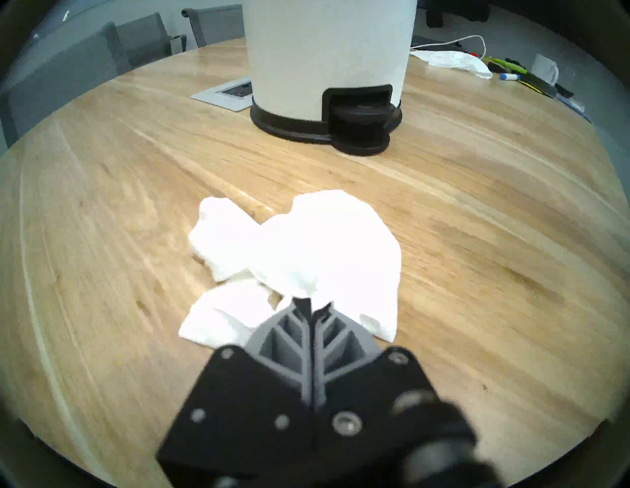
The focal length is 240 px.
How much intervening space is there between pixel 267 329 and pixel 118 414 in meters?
0.089

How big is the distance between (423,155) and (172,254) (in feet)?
0.745

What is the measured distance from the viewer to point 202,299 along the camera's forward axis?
12.4cm

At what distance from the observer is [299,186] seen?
0.188 m

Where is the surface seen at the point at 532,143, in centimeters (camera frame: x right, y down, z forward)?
(28.5, -12.9, 25.8)

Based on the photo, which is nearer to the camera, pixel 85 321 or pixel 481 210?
pixel 85 321

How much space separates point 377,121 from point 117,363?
0.242 metres

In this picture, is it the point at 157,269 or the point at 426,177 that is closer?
the point at 157,269

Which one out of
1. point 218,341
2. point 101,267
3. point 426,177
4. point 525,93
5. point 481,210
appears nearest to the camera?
point 218,341

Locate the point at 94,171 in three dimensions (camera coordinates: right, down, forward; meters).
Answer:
(-0.230, -0.075, 0.211)

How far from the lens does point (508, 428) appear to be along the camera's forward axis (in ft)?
0.271

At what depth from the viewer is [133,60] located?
1.516 meters

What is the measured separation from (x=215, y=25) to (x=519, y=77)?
1024 mm

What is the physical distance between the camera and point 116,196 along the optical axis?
0.598ft

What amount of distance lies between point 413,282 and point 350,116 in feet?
0.469

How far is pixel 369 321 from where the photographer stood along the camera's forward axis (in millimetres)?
115

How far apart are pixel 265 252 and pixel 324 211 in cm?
4.6

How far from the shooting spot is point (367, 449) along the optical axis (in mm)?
42

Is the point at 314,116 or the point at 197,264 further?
the point at 314,116

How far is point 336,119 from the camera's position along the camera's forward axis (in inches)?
8.11

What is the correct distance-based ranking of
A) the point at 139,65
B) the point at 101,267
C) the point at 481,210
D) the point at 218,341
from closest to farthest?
the point at 218,341 → the point at 101,267 → the point at 481,210 → the point at 139,65

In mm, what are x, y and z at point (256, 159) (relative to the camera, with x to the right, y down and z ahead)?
(-52, -75, 212)

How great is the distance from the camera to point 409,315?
0.121 meters
